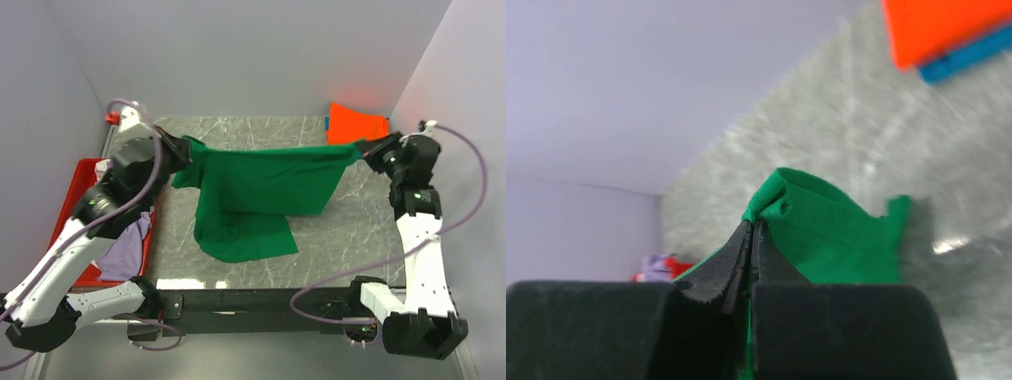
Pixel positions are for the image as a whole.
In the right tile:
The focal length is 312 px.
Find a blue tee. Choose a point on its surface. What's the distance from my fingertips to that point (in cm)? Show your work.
Where the fingertips would meet: at (754, 227), depth ≈ 14.9 cm
Blue tee: at (973, 56), depth ≈ 35.2 cm
Forward = object depth − fingertip depth = 35.2 − 14.9 = 20.3 cm
Right of the fingertips ≈ 24.3 cm
Down from the fingertips ≈ -16.9 cm
Total distance = √(forward² + right² + down²) = √(20.3² + 24.3² + (-16.9)²) = 35.9 cm
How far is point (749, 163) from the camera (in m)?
0.685
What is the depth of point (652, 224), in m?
1.039
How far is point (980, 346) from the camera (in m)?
0.323
